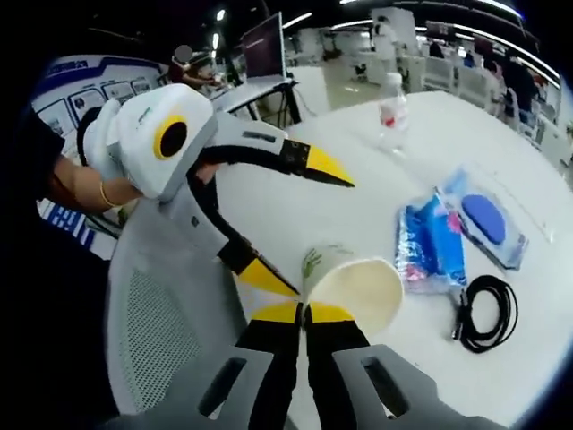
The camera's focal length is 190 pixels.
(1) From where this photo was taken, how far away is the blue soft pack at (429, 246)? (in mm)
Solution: Somewhere near 203 millimeters.
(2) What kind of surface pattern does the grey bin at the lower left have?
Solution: It has a mesh-like pattern of many small holes.
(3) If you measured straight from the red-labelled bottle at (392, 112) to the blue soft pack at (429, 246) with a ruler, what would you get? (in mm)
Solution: 256 millimeters
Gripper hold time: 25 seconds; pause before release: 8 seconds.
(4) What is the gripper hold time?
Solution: 25 seconds
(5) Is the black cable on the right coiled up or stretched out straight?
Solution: The black cable is coiled up in a loop.
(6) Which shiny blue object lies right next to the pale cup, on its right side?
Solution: A shiny blue packet
